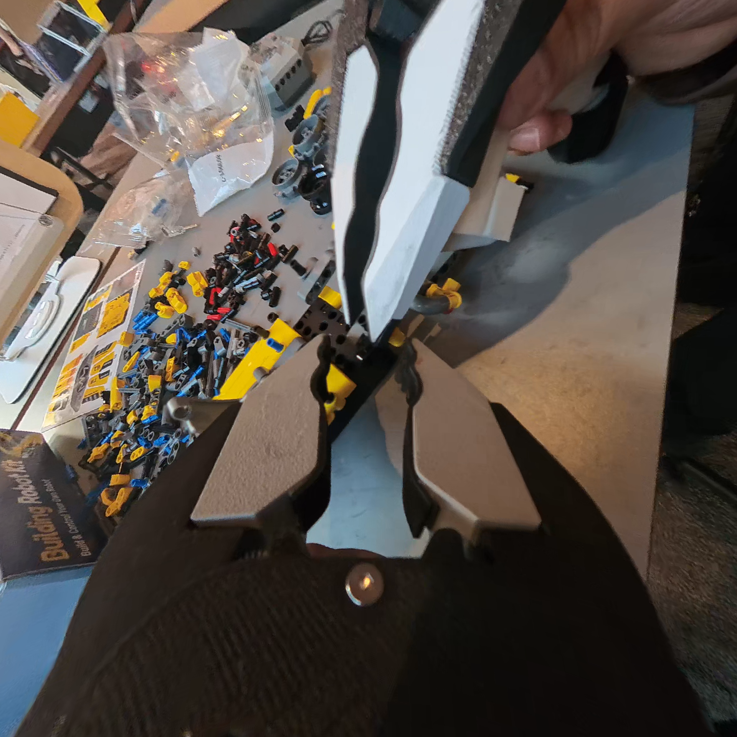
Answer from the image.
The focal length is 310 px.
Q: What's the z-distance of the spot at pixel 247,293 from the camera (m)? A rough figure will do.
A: 0.26m
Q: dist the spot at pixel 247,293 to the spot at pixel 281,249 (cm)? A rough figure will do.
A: 5cm
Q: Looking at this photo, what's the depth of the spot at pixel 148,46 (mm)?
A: 305mm
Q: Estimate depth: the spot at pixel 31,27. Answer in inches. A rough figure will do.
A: 47in
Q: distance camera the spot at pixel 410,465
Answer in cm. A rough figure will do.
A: 7cm
